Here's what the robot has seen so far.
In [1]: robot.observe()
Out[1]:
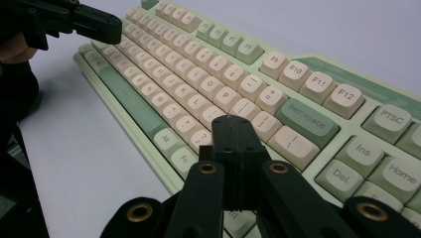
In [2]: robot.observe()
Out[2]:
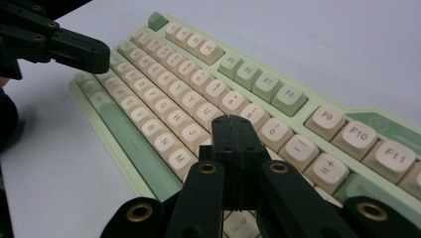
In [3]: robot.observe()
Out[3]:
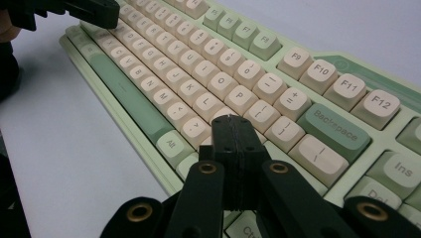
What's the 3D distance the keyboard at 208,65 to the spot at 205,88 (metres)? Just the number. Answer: 0.018
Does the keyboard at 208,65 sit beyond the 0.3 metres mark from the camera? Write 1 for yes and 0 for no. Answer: 0
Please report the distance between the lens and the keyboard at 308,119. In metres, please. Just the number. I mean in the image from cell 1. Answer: 0.137
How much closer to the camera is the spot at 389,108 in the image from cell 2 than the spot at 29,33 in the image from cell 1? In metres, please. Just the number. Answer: 0.030
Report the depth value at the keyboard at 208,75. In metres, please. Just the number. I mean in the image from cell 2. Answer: 0.179
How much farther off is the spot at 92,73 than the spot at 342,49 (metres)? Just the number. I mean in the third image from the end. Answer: 0.032
